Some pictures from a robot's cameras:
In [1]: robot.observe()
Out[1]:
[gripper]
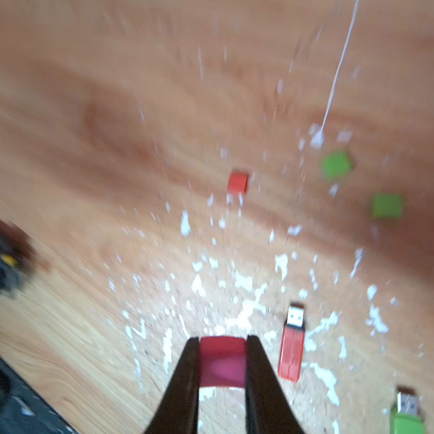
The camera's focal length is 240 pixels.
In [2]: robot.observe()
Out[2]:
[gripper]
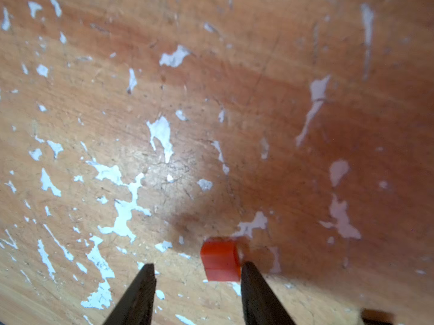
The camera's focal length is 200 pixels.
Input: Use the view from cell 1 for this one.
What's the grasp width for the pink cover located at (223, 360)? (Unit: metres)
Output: 0.016 m.
